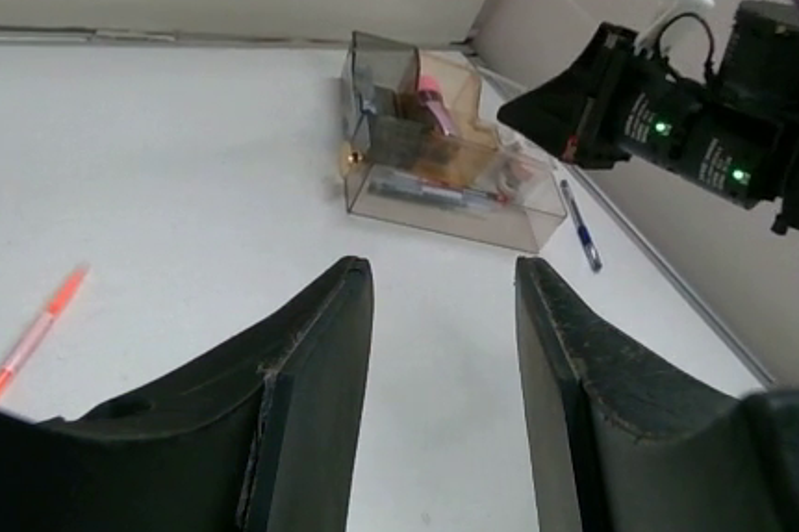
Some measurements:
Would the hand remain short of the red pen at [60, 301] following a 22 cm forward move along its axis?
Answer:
nope
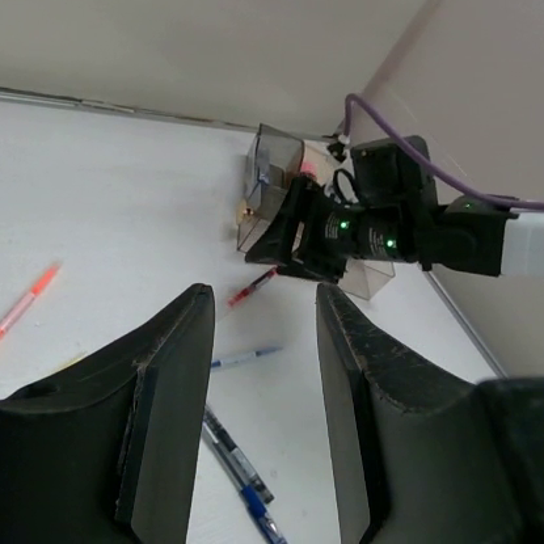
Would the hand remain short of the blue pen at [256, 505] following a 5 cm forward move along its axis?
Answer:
nope
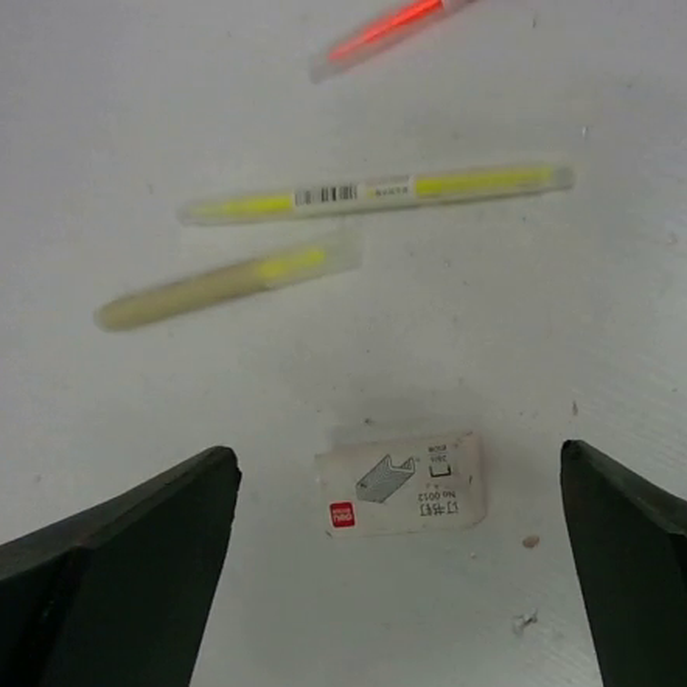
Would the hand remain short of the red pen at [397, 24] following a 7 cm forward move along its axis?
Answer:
yep
